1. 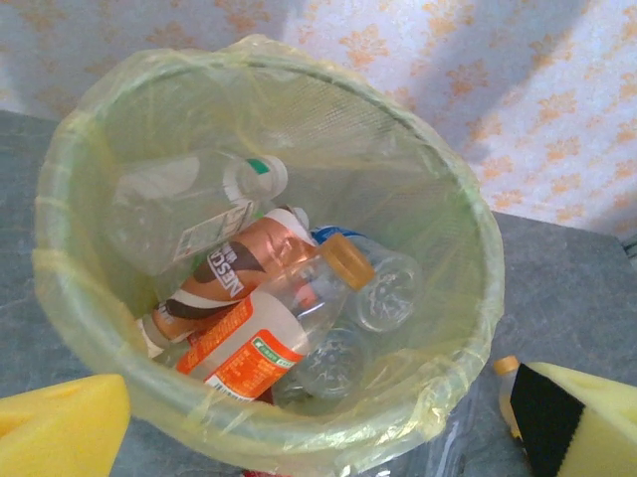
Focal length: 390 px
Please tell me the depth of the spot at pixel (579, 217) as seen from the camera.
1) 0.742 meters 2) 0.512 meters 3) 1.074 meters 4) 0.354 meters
1) 0.742 meters
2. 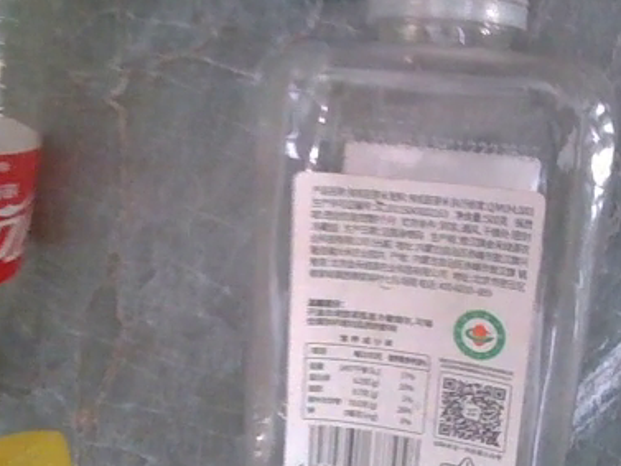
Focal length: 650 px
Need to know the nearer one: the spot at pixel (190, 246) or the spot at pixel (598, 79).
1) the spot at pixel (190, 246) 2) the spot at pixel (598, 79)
2) the spot at pixel (598, 79)
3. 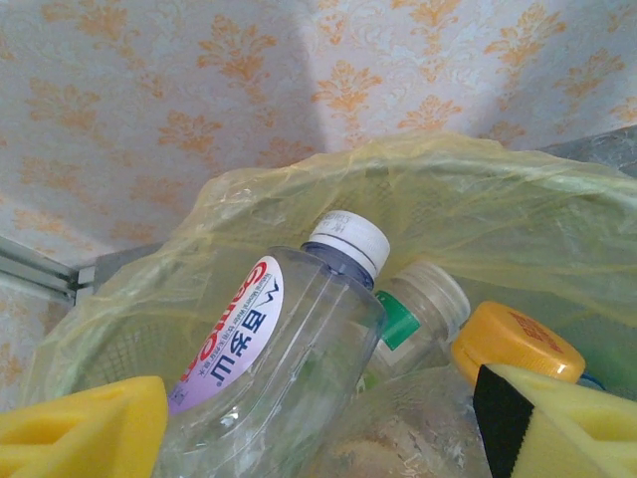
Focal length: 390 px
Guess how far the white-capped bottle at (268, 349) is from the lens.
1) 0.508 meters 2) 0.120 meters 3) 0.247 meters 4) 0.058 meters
2) 0.120 meters
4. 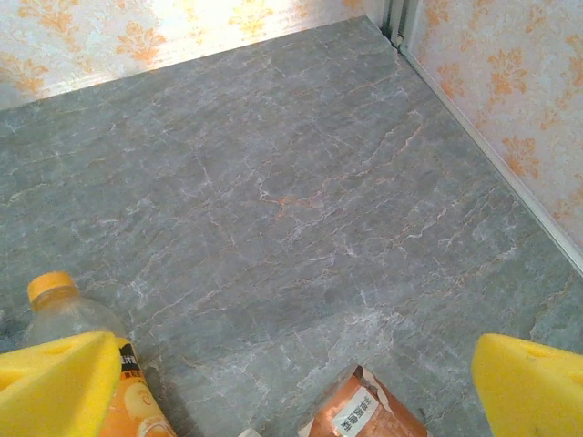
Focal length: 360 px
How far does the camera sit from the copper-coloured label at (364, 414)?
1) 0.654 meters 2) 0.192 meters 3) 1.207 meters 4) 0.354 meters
2) 0.192 meters
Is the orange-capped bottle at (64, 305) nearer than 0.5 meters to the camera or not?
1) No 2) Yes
2) Yes
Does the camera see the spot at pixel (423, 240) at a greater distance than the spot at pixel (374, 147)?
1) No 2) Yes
1) No
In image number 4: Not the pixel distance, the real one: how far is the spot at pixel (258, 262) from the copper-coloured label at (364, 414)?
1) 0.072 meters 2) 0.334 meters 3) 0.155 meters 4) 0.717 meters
3) 0.155 meters
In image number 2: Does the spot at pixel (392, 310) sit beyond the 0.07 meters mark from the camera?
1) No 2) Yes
2) Yes
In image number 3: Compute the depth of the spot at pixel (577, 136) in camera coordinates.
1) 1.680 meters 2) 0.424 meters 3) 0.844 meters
2) 0.424 meters
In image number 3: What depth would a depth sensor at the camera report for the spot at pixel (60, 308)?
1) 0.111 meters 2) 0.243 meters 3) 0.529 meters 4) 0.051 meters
3) 0.529 meters
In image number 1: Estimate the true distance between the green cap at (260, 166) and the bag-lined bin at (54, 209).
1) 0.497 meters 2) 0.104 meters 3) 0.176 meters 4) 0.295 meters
3) 0.176 meters
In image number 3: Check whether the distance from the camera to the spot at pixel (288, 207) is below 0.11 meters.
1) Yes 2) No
2) No
